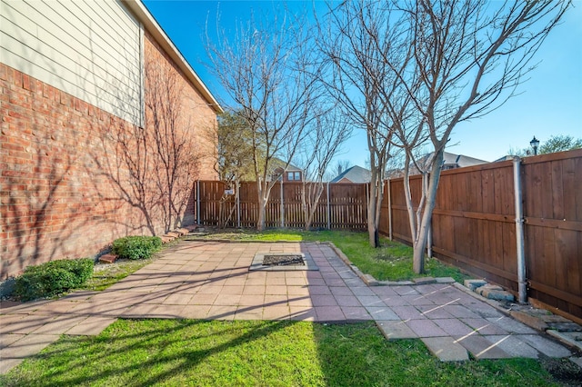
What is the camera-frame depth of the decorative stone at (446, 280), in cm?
354.5
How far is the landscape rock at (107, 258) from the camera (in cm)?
462.1
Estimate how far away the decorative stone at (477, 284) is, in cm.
327.1
